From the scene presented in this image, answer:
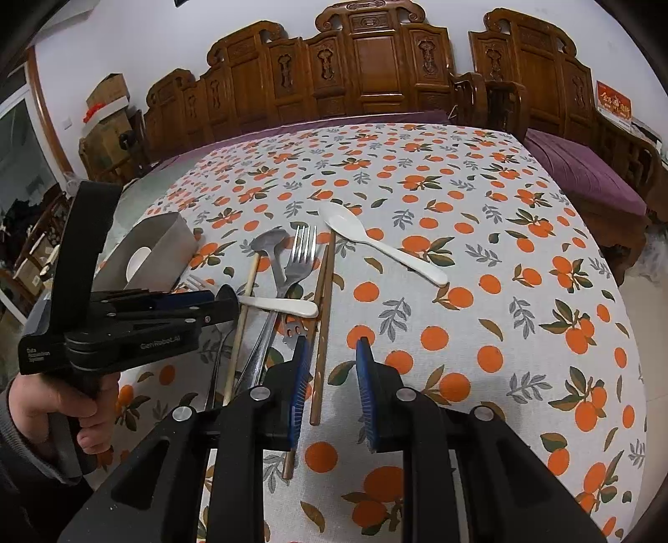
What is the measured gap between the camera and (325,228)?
0.927ft

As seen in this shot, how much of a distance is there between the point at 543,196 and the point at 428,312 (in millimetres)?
281

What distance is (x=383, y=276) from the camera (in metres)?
0.22

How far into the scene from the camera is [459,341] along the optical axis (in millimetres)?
169

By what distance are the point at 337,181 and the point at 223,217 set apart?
0.588ft

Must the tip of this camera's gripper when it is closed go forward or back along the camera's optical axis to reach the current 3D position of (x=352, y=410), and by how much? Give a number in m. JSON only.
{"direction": "forward", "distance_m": 0.023}

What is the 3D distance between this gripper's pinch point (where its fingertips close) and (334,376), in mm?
51

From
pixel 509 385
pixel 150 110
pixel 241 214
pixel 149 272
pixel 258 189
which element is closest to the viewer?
pixel 509 385

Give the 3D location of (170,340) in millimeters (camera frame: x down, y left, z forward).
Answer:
(33, 91, 120)

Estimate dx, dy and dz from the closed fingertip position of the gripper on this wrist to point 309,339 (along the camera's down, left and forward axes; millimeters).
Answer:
(7, 18, 64)

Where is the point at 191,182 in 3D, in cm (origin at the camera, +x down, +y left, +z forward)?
(-24.0, 34.3, 52.2)

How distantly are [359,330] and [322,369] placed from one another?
0.04m

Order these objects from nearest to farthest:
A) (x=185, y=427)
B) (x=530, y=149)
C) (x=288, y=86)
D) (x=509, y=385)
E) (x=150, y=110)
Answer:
(x=185, y=427) → (x=509, y=385) → (x=530, y=149) → (x=288, y=86) → (x=150, y=110)

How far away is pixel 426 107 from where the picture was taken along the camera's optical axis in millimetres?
918

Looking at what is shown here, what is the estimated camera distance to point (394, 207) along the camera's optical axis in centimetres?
28.7

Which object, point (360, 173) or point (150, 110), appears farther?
point (150, 110)

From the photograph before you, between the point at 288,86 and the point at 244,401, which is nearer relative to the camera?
the point at 244,401

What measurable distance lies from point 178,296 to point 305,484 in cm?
18.3

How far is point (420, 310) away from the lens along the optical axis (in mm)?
193

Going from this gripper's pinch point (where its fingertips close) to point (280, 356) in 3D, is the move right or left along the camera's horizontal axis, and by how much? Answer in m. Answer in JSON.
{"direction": "left", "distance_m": 0.041}

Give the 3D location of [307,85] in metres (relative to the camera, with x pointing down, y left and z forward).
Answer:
(-0.982, 0.126, 1.011)

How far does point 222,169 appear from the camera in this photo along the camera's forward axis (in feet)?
1.71

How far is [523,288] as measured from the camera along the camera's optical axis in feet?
0.60

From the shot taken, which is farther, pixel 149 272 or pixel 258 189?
pixel 258 189

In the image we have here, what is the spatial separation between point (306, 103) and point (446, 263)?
125.0 centimetres

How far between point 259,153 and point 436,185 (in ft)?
1.39

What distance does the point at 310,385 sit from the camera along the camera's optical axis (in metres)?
0.17
